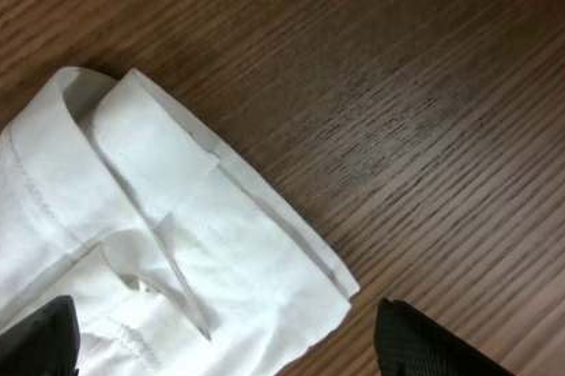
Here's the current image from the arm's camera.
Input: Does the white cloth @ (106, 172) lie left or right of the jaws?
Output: left
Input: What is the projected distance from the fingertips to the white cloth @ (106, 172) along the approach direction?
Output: 0.054 metres
